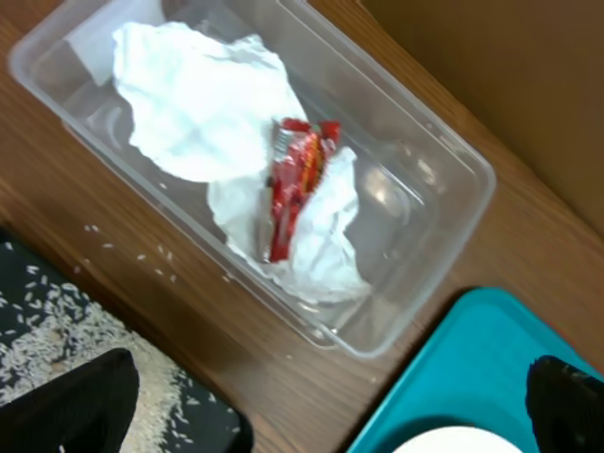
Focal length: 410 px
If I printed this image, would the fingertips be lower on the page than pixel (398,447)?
no
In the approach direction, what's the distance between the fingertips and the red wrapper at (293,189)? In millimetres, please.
257
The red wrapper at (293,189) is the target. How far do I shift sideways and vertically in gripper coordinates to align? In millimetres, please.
35 left; 53 down
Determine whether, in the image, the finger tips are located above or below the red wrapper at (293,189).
below
